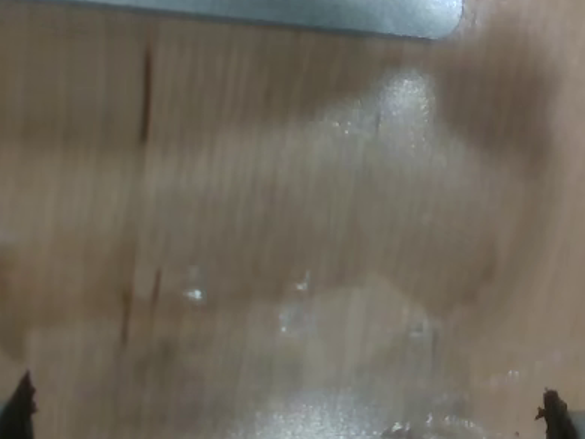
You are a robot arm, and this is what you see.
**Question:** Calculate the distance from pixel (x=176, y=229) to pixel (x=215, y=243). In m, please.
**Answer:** It comes to 0.008 m.

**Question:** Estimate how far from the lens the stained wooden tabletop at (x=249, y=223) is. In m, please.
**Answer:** That's 0.170 m.

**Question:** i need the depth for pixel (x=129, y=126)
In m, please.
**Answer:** Depth: 0.164 m.

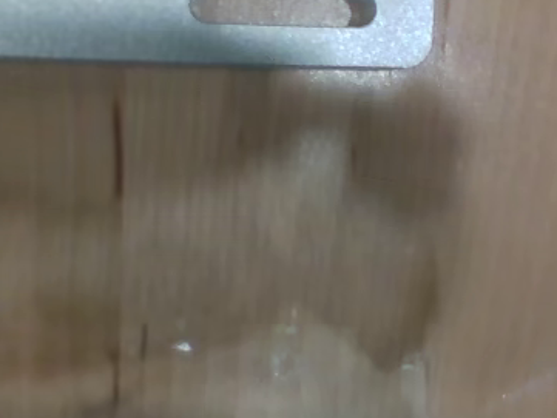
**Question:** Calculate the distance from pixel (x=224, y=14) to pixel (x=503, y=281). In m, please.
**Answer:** It comes to 0.073 m.

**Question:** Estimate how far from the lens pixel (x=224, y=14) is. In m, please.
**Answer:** That's 0.161 m.

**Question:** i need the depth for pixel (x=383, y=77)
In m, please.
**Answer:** Depth: 0.171 m.

